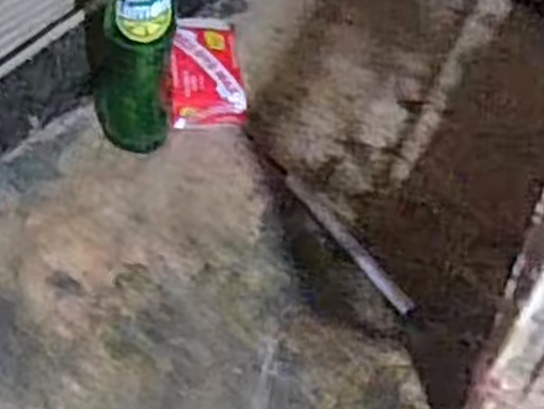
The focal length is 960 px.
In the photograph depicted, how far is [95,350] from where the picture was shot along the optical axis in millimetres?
665

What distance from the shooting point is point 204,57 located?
0.797 meters

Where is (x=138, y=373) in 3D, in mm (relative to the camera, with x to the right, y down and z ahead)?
(-93, 117, 658)

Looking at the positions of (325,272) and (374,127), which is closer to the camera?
(325,272)

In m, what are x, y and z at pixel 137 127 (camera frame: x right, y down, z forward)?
(-0.110, -0.063, 0.773)

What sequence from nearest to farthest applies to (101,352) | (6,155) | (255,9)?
(101,352)
(6,155)
(255,9)

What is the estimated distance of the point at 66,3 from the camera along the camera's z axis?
769 millimetres

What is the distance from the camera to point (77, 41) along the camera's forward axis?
0.775 metres

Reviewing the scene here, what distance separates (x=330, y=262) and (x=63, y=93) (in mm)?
263

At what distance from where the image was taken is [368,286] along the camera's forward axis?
0.714 meters

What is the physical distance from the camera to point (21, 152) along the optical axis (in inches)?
30.06

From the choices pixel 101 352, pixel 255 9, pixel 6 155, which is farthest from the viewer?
pixel 255 9

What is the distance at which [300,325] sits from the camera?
2.284 feet

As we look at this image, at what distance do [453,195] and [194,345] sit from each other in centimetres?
25.4

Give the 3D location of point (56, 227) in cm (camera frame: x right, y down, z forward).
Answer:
(-16.5, 1.8, 72.3)

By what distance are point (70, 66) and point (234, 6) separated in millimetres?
188

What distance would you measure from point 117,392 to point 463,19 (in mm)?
507

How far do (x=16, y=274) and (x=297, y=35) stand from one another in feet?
1.162

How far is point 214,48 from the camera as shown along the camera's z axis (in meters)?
0.826

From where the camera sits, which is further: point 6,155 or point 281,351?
point 6,155

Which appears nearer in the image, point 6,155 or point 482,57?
point 6,155

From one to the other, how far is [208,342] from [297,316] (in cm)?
6.9

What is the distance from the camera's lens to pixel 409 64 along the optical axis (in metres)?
0.882
